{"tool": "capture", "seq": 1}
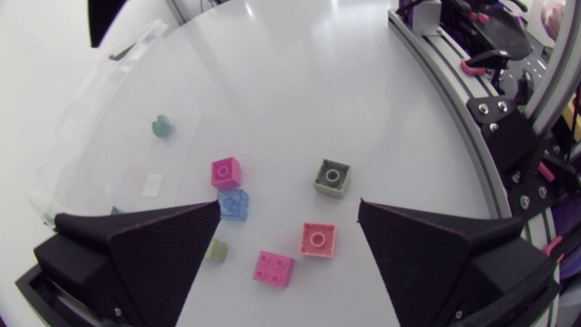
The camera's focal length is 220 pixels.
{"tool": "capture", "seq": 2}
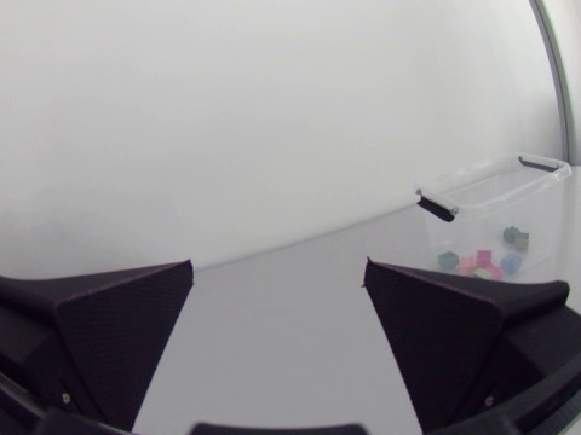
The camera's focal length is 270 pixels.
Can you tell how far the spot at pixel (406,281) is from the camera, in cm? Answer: ~7.4 centimetres
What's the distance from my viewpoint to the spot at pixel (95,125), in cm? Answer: ~62.8 centimetres
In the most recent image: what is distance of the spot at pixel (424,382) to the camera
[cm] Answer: ~6.3 centimetres
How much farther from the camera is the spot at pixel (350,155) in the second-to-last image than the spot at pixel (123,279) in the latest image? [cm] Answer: 19.0 centimetres
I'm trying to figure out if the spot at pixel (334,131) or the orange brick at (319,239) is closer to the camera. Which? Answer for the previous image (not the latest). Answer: The orange brick at (319,239)
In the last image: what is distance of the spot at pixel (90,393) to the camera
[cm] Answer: ~4.1 centimetres
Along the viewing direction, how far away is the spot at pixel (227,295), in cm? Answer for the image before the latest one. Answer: ~20.5 centimetres
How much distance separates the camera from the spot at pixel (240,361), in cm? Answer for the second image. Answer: ~40.2 centimetres
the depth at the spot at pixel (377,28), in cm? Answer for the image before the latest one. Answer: ~36.9 centimetres
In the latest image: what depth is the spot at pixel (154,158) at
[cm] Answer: ~68.3 centimetres
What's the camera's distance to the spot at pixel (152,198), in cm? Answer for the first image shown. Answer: ~23.4 centimetres
